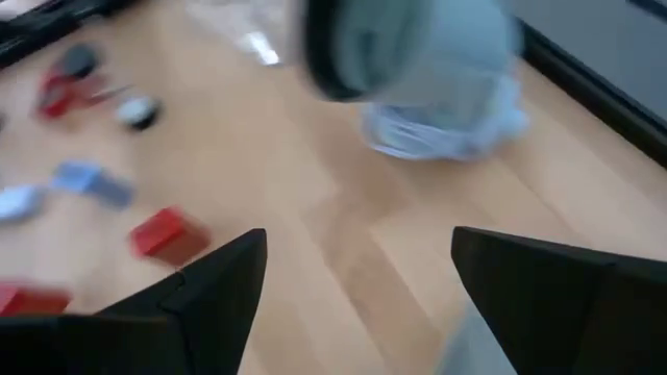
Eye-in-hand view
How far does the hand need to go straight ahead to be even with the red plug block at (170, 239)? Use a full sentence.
Along where the gripper points, the separation between its tips and the red plug block at (170, 239) is 160mm.

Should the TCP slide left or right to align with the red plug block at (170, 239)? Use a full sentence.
The red plug block at (170, 239) lies to the gripper's left.

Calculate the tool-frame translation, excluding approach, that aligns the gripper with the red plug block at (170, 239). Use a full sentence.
To line the gripper up with the red plug block at (170, 239) in its own frame, it should move 152mm left and 88mm down.

